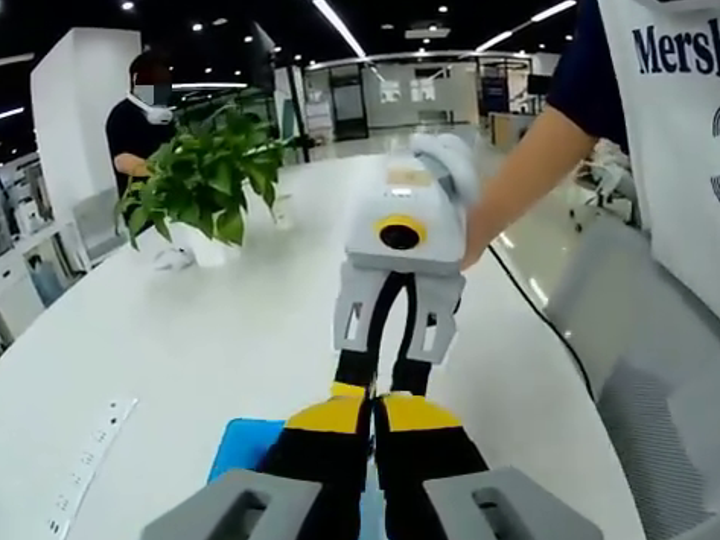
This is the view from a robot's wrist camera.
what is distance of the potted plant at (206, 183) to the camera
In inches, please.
20.6
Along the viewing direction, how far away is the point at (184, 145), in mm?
578
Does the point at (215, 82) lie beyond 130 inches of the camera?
yes
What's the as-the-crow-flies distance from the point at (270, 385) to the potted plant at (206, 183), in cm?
37.8
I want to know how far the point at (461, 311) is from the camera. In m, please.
0.453
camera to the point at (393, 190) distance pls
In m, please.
0.170
